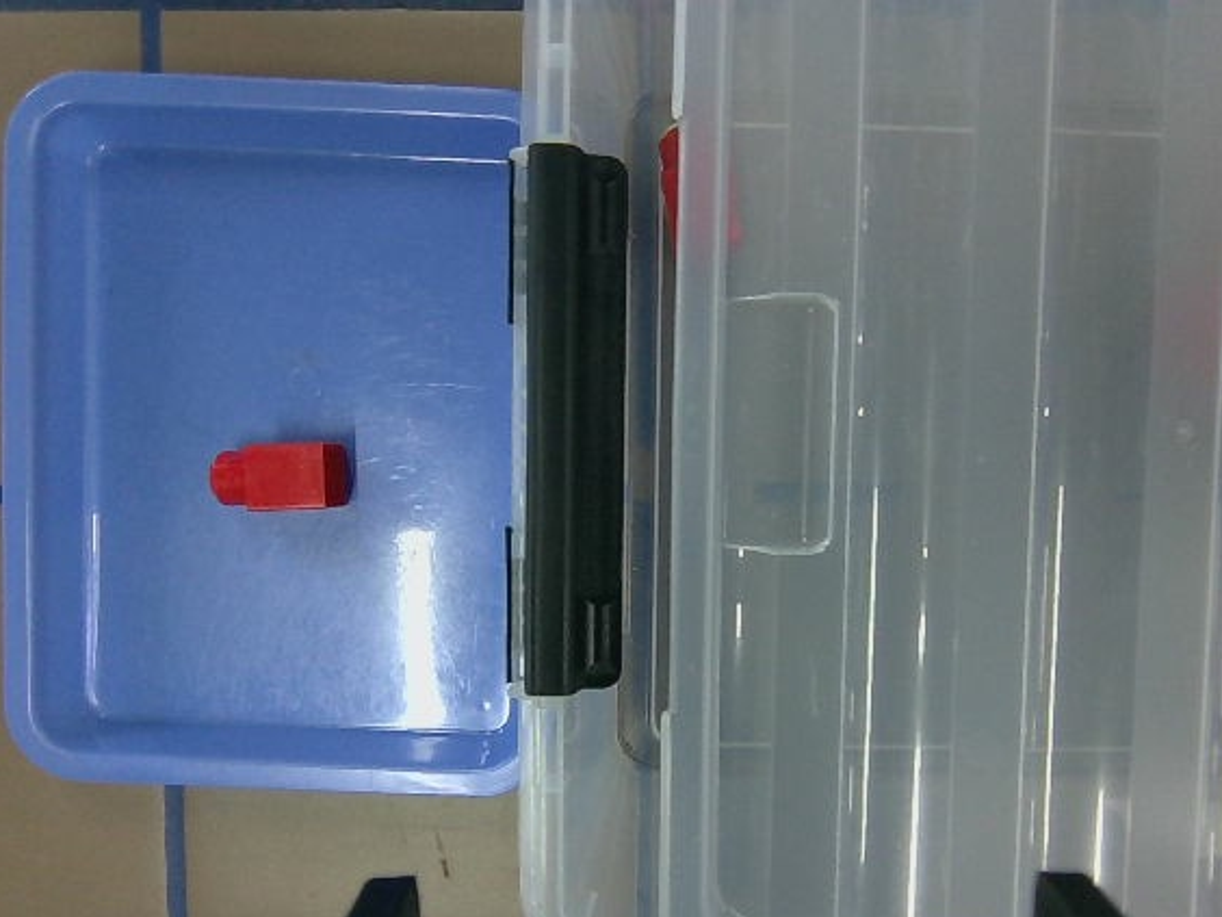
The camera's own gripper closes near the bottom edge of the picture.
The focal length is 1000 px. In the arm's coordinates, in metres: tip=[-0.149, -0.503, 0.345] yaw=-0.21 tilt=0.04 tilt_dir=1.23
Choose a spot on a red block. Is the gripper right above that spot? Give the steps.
Red block: pixel (306, 475)
Going straight down, the gripper lands at: (677, 591)
Gap right in the image ≈ -0.173 m
Gap up in the image ≈ 0.060 m
Image right, in the arm's axes = (cos(yaw), sin(yaw)) = (cos(-0.21), sin(-0.21)) = (0.978, -0.208)
Image up, in the arm's axes = (-sin(yaw), cos(yaw)) = (0.208, 0.978)
Move = gap right · image right + gap up · image up = -0.173 · (0.978, -0.208) + 0.060 · (0.208, 0.978) = (-0.157, 0.095) m
New position = tip + move = (-0.149, -0.503) + (-0.157, 0.095) = (-0.306, -0.408) m
Distance to move = √((-0.157)² + 0.095²) = 0.184 m
Lined up (within 0.02 m)? 0.184 ≥ 0.02, so no
